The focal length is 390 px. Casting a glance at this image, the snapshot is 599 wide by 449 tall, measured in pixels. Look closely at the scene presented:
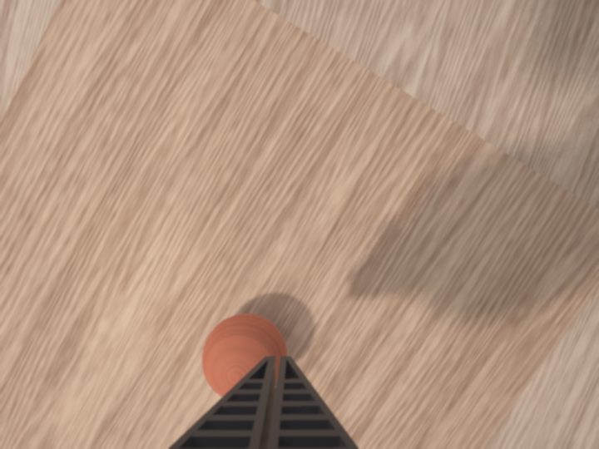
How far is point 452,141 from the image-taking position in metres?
0.205

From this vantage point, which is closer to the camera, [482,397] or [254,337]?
[254,337]

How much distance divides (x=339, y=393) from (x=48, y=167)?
20.6 cm

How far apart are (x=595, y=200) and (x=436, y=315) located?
0.101 m

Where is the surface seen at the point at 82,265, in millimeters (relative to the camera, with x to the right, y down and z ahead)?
(-123, 23, 222)

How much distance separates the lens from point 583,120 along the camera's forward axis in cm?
20.1

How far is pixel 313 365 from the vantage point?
0.221 m

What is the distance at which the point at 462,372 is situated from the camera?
0.711 feet

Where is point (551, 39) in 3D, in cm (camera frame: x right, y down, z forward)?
(12.7, -9.3, 19.8)

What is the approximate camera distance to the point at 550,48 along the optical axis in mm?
199

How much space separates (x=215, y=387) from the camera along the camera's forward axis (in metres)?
0.185

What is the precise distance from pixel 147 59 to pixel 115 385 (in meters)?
0.184

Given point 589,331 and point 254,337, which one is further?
point 589,331

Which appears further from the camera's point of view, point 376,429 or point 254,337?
point 376,429

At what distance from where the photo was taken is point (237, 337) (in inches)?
7.24

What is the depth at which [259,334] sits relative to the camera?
0.614 ft

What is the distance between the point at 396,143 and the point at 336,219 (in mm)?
51
